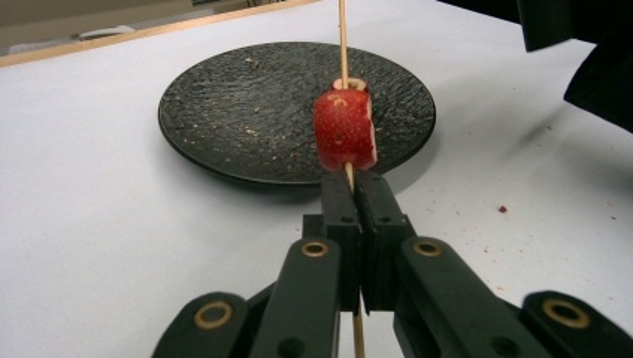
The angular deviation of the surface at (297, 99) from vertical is 87°.
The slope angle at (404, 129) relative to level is 19°.
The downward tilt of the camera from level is 44°.
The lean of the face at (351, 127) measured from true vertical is 33°.
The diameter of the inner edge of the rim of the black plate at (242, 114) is 19 centimetres.
